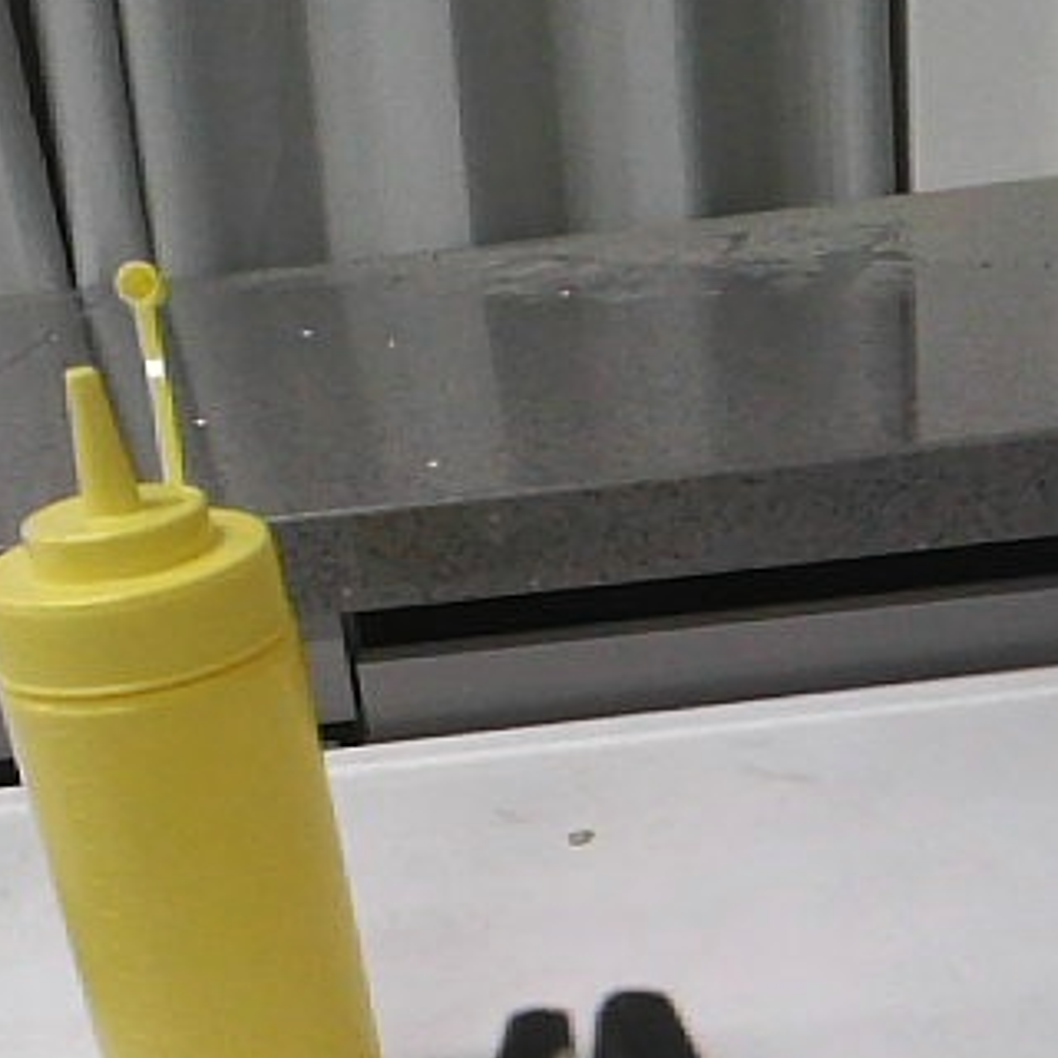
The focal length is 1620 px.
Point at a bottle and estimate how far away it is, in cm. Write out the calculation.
Location: (143, 649)
Edges: (43, 841), (321, 768)
Size in pixels = sqrt((321 - 43)^2 + (841 - 768)^2) = 287 px
True size ≈ 5.9 cm
Distance from the camera = focal length * true size / size in pixels = 1620 * 5.9 / 287 = 33.3 cm
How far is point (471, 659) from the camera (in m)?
0.622
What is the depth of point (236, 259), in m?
1.158
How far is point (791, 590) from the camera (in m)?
0.625
